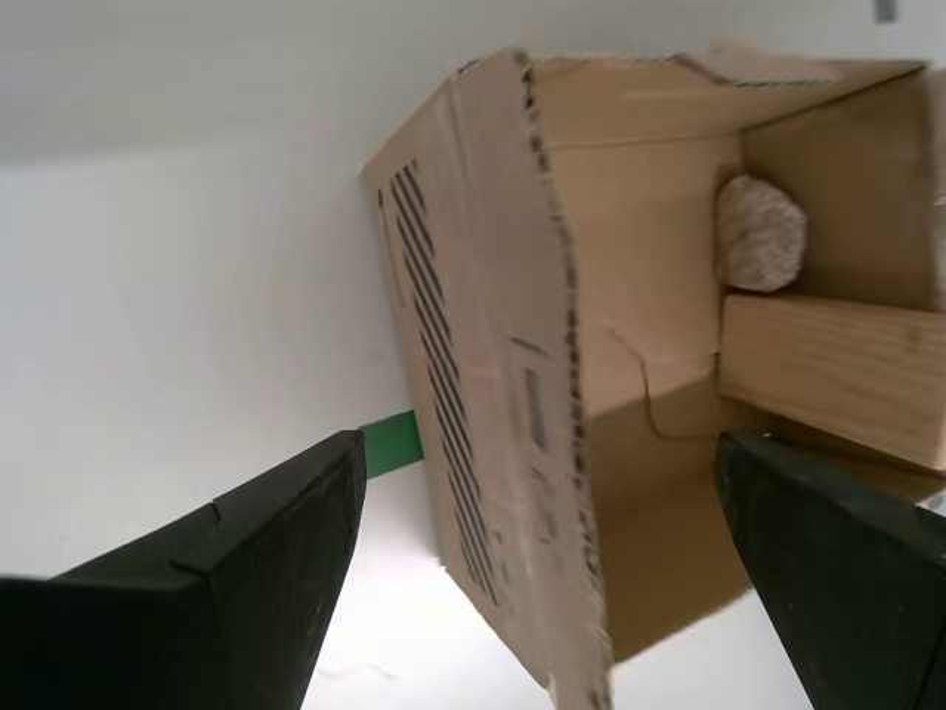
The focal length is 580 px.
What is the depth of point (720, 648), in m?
0.379
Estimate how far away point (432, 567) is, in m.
0.289
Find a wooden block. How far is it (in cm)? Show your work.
Pixel: (855, 370)
Edge pixels: (828, 430), (846, 301)
Apparent size = sqrt((846 - 828)^2 + (430 - 301)^2) = 130 px
True size: about 6.3 cm
Depth = focal length * true size / apparent size = 580 * 6.3 / 130 = 28.1 cm
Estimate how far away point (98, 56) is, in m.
0.217
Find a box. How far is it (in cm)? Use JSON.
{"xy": [543, 195], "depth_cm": 9.7}
